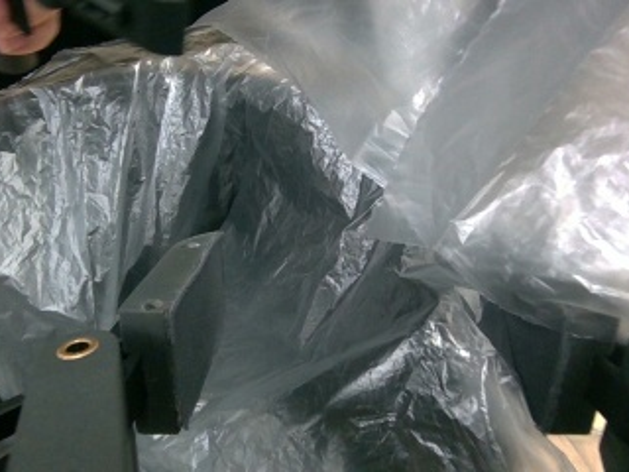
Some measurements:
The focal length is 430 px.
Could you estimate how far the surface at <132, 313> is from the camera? 2.7in
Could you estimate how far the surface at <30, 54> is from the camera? 8.2in
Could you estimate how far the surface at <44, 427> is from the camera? 2.0in
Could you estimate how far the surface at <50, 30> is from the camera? 7.9in
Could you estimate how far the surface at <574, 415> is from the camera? 2.9in
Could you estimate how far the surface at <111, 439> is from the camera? 1.9in
